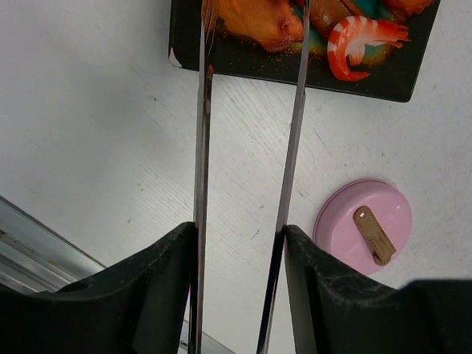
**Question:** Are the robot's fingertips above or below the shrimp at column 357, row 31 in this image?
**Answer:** below

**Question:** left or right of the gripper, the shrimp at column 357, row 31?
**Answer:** right

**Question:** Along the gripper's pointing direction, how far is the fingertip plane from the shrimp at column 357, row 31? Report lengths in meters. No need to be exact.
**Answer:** 0.16

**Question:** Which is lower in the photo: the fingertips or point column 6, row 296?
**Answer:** point column 6, row 296

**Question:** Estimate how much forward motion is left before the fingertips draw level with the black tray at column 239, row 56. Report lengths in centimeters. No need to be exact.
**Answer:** 14

